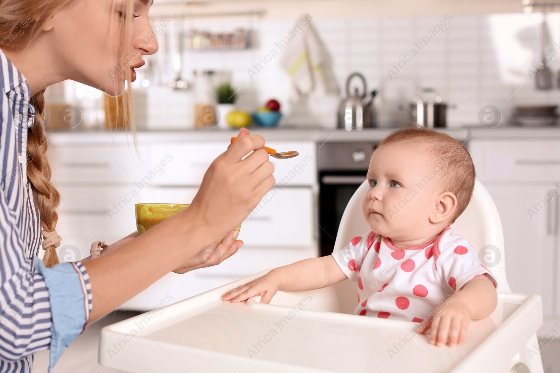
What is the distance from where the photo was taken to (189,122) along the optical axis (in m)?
3.05

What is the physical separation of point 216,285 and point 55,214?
1412 mm

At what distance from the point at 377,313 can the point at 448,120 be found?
7.01 ft

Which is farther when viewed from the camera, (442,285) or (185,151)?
(185,151)

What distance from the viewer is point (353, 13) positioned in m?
2.85

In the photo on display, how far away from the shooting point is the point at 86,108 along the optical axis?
2.99m

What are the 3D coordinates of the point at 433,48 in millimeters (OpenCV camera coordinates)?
(872, -788, 2785)

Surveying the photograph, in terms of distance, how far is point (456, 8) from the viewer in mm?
2764

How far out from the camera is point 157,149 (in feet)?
7.75

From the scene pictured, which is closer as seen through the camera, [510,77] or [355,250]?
[355,250]

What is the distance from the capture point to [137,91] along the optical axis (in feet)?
10.0

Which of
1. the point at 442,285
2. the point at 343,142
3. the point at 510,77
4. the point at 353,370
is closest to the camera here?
the point at 353,370

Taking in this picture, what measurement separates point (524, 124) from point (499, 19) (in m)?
0.69

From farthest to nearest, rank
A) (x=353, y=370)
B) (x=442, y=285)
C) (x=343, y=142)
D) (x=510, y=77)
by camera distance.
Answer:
1. (x=510, y=77)
2. (x=343, y=142)
3. (x=442, y=285)
4. (x=353, y=370)

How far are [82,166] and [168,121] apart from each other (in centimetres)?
77

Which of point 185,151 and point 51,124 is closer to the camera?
point 185,151

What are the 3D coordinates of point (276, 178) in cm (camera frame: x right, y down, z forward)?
(-2, -4, 226)

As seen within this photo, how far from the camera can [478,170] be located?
7.12 feet

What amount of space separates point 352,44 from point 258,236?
4.29 ft

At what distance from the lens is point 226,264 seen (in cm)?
236

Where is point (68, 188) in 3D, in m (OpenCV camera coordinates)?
(-1.05, 0.01, 2.43)

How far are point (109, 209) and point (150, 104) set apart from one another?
906mm

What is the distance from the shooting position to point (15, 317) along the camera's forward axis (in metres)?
0.58
